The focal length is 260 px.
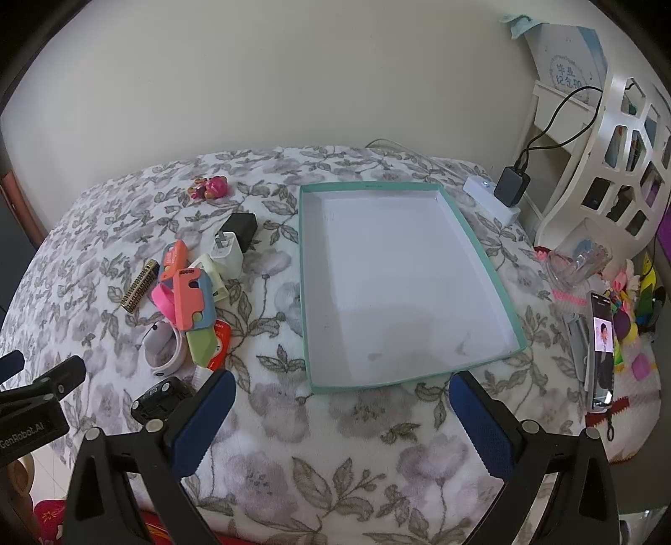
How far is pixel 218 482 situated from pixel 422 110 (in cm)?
71.9

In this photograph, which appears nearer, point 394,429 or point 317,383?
point 394,429

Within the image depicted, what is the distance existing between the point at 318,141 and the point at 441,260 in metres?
0.423

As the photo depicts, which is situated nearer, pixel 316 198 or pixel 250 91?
pixel 316 198

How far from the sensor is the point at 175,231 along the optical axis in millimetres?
356

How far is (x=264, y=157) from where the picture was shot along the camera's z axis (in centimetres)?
48.6

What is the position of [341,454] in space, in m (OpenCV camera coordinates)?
(0.001, 0.141, 0.198)

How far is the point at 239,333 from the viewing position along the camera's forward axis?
263mm

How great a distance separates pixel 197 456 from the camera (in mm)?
66

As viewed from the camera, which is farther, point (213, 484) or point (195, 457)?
point (213, 484)

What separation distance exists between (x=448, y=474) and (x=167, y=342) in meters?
0.330

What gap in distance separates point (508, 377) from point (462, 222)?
22.5 centimetres

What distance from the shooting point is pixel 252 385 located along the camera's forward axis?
23.2 centimetres

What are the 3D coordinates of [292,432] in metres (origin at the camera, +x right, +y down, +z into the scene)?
(-0.043, 0.124, 0.208)

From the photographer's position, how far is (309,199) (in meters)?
0.380

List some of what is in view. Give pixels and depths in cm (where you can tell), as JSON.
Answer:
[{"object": "teal-rimmed tray", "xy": [303, 272], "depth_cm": 30.7}, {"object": "phone", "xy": [602, 350]}]

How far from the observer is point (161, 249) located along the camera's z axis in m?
0.333

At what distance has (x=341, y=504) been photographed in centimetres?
16.9
